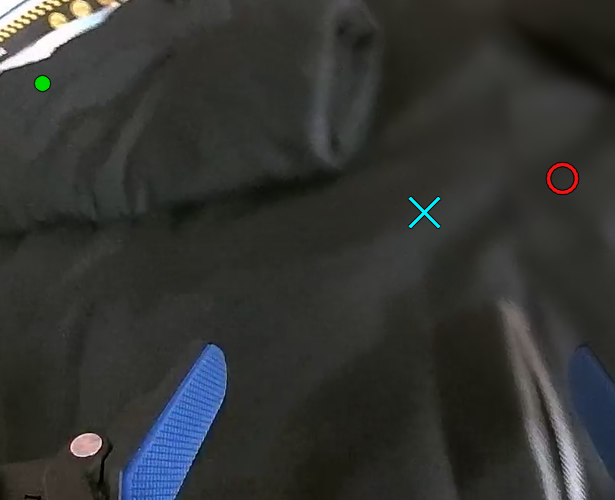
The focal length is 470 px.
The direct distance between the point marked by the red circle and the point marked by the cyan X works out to 5.8 centimetres.
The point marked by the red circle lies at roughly 16.4 centimetres from the camera.
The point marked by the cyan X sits 18.0 centimetres from the camera.
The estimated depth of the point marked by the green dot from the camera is 32.5 centimetres.
